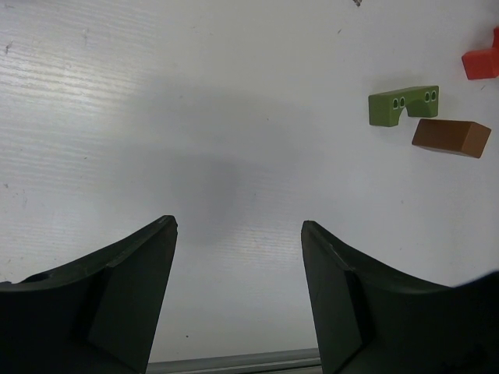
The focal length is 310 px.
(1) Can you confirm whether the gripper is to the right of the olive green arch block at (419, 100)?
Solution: Nope
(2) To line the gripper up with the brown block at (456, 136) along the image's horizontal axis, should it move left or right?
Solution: Right
